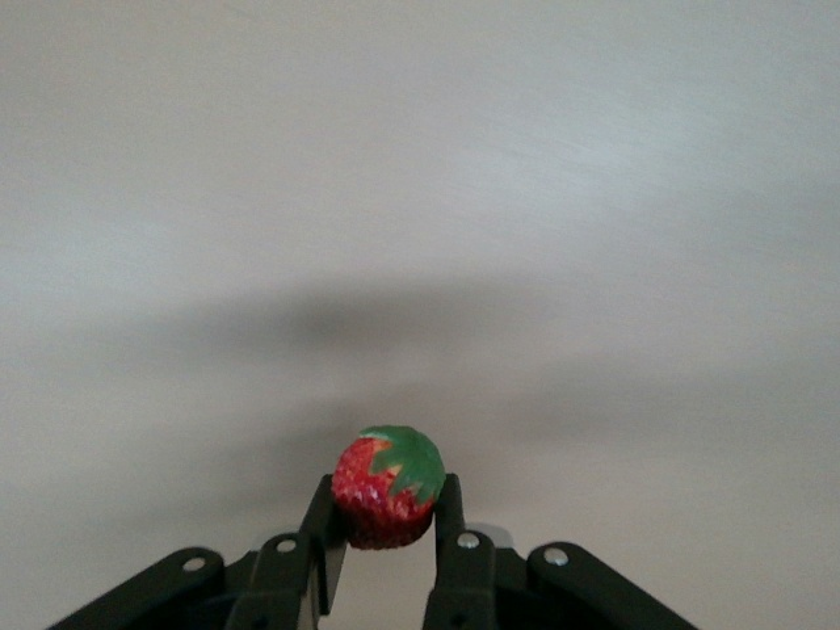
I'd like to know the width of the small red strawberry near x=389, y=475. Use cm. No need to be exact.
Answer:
3
